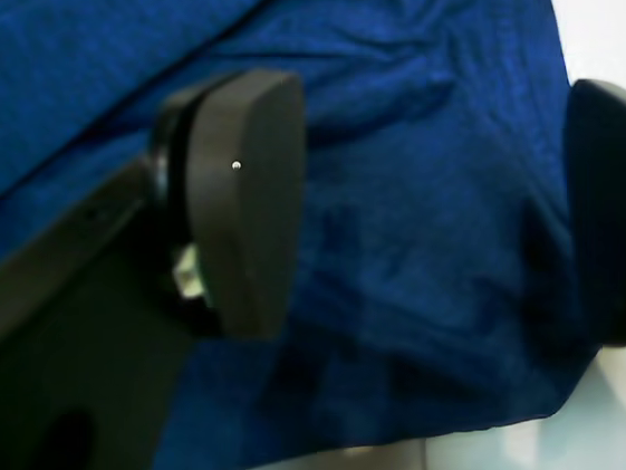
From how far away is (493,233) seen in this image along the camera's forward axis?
19.6 centimetres

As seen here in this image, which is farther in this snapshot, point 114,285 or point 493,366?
point 493,366

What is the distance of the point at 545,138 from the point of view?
0.192 m

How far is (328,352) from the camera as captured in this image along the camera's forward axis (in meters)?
0.210

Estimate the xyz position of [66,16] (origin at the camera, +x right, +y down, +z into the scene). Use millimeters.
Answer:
(-72, -66, 193)

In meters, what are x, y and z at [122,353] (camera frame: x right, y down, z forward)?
(-0.023, 0.015, 0.086)

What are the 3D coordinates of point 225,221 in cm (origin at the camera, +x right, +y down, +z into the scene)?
(-1.1, -0.2, 8.8)

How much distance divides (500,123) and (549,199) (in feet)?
0.099

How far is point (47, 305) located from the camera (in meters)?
0.072

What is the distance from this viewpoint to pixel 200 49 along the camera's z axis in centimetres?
19.8

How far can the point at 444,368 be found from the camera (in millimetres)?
201

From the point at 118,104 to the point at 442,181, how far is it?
0.105m

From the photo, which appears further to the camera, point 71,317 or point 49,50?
point 49,50

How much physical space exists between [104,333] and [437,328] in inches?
5.41

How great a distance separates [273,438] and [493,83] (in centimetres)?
13.9

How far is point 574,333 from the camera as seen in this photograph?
193mm

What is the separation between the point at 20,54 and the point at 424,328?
0.150m

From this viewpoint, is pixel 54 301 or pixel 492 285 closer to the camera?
pixel 54 301

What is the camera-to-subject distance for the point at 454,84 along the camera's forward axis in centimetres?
19.4

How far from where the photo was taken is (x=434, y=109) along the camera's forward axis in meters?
0.197

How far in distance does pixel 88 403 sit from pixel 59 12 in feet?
0.494
